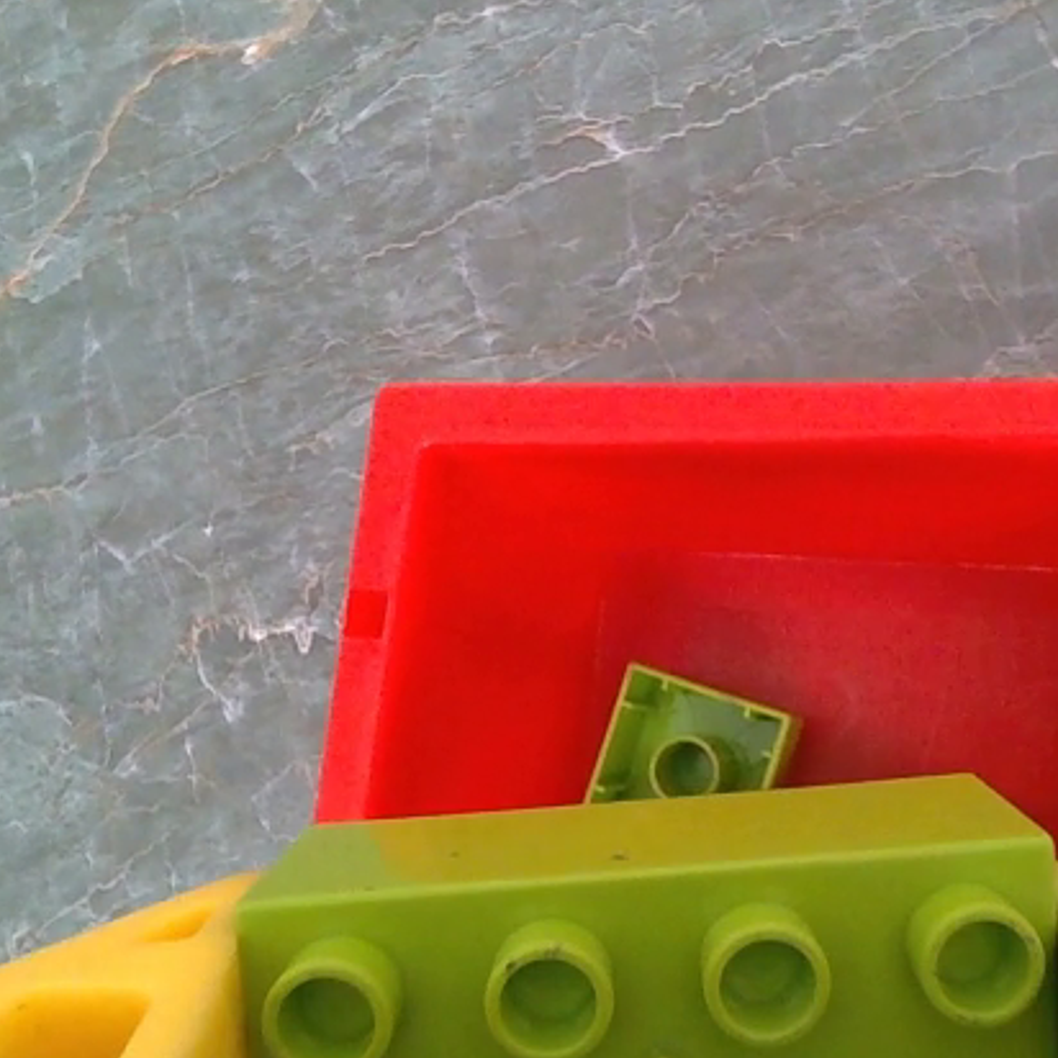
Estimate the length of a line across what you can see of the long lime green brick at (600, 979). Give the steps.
Physical size ~ 6.2 cm
Edge pixels: (246, 987), (1052, 970)
Size in pixels = sqrt((1052 - 246)**2 + (987 - 970)**2) = 806 px
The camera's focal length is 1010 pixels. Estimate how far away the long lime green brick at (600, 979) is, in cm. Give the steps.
Distance from the camera = focal length * physical size / size in pixels = 1010 * 6.2 / 806 = 7.8 cm
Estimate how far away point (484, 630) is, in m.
0.166
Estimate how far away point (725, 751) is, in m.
0.183
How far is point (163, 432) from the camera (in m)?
0.263
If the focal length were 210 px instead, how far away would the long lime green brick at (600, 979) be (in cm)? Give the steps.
Distance from the camera = focal length * physical size / size in pixels = 210 * 6.2 / 806 = 1.6 cm
